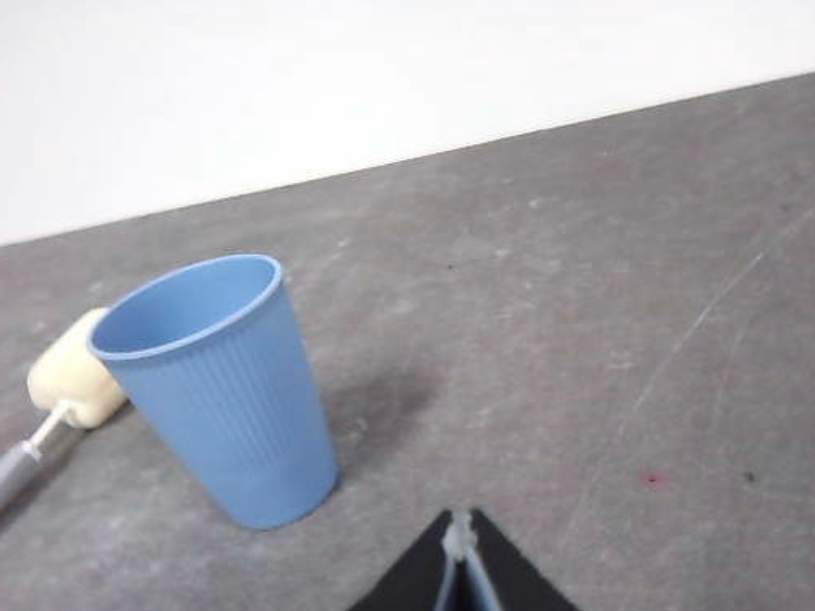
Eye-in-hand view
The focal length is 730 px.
The left/right gap between the gripper fingers and the cup measures 9.7 centimetres left.
Taken left-right from the claw, the handle is located 24.0 centimetres left.
The along-axis distance from the fingertips to the cup works out to 14.5 centimetres.
The gripper's remaining advance to be level with the handle is 23.4 centimetres.
